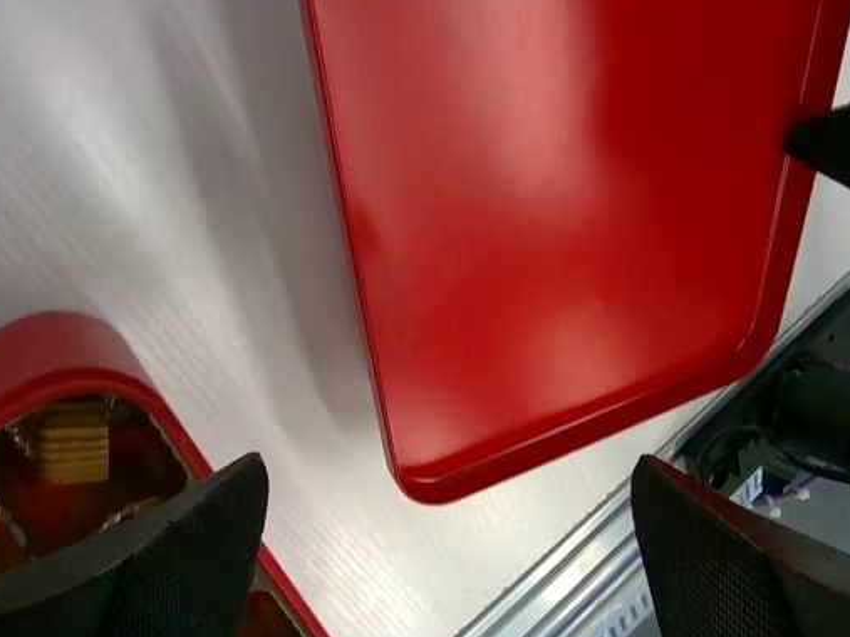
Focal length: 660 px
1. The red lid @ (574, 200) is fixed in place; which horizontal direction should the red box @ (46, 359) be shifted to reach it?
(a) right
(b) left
(a) right
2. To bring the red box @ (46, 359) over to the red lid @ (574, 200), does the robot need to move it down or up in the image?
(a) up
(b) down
(a) up
